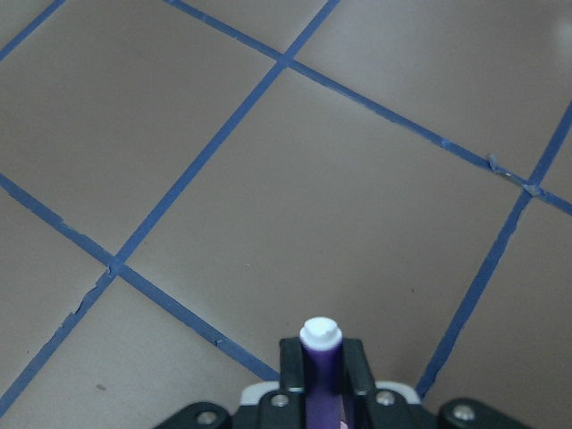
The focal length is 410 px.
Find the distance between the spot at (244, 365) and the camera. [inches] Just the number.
11.9

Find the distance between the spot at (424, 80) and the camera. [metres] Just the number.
0.385

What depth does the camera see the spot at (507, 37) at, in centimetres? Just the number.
40.1

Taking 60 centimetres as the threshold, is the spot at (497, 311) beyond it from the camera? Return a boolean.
false

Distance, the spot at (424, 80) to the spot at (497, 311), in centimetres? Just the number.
21.3

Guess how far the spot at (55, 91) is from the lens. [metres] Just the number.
0.392

